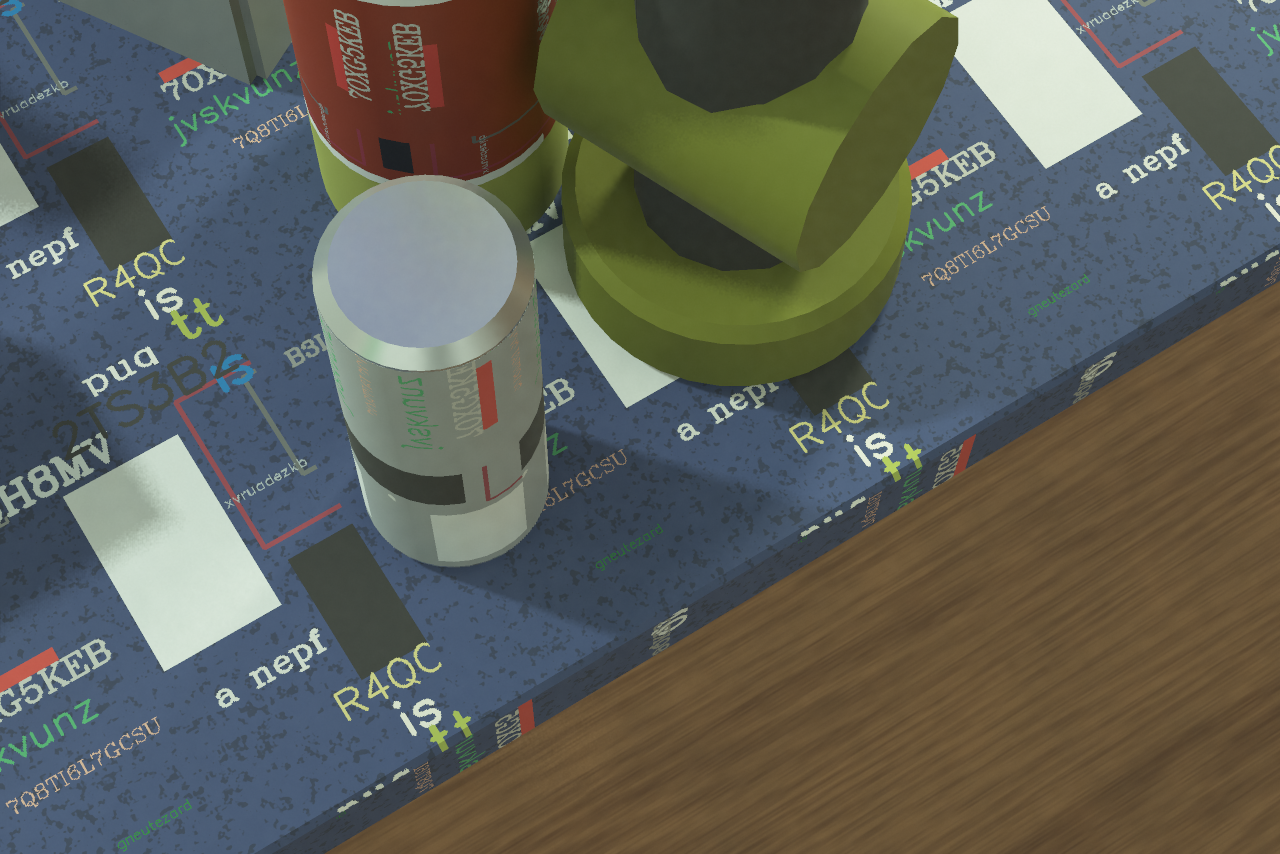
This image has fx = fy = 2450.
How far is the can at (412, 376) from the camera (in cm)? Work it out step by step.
Physical size ≈ 5.2 cm
Endpoints: (338, 395), (539, 346)
Size in pixels = sqrt((539 - 338)^2 + (395 - 346)^2) = 207 px
Distance from the camera = focal length * physical size / size in pixels = 2450 * 5.2 / 207 = 61.5 cm
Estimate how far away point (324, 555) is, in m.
0.693
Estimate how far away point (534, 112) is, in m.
0.685
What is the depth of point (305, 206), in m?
0.740
